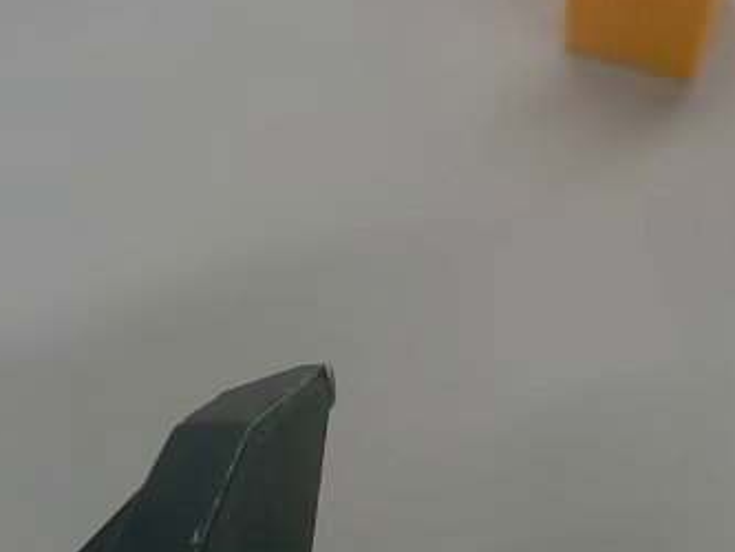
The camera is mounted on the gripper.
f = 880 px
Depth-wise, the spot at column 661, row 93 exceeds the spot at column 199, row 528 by 11.8 cm.
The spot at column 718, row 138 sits 17.3 cm from the camera.
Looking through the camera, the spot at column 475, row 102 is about 19.2 cm away.
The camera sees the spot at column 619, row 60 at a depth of 18.9 cm.
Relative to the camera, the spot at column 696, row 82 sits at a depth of 18.3 cm.
